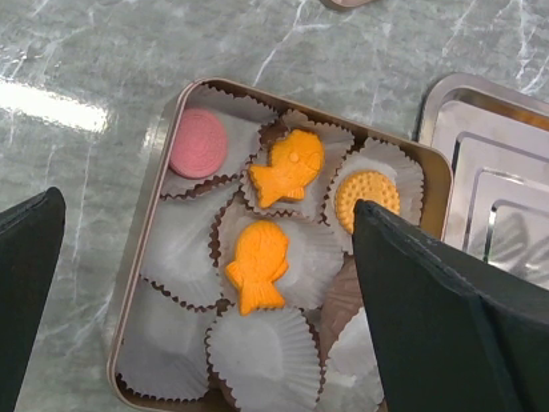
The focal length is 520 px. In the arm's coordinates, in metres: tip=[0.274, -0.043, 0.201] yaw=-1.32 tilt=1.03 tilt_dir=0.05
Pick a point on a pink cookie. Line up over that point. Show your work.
Pink cookie: at (197, 155)
Going straight down, the gripper lands at: (125, 206)
Error right in the image ≈ 0.040 m
Error up in the image ≈ 0.032 m
Image right, in the arm's axes = (cos(yaw), sin(yaw)) = (cos(-1.32), sin(-1.32)) = (0.248, -0.969)
Image up, in the arm's axes = (-sin(yaw), cos(yaw)) = (0.969, 0.248)
Move = error right * image right + error up * image up = 0.040 * (0.248, -0.969) + 0.032 * (0.969, 0.248) = (0.041, -0.031) m
New position = tip + move = (0.274, -0.043) + (0.041, -0.031) = (0.315, -0.074) m
Length of the move = sqrt(0.041^2 + (-0.031)^2) = 0.051 m
Already lined up (within 0.02 m)? 0.051 >= 0.02, so no
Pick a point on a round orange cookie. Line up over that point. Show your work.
Round orange cookie: at (364, 186)
Going straight down, the gripper lands at: (125, 206)
Error right in the image ≈ 0.161 m
Error up in the image ≈ 0.016 m
Image right, in the arm's axes = (cos(yaw), sin(yaw)) = (cos(-1.32), sin(-1.32)) = (0.248, -0.969)
Image up, in the arm's axes = (-sin(yaw), cos(yaw)) = (0.969, 0.248)
Move = error right * image right + error up * image up = 0.161 * (0.248, -0.969) + 0.016 * (0.969, 0.248) = (0.055, -0.152) m
New position = tip + move = (0.274, -0.043) + (0.055, -0.152) = (0.329, -0.195) m
Length of the move = sqrt(0.055^2 + (-0.152)^2) = 0.162 m
Already lined up (within 0.02 m)? 0.162 >= 0.02, so no
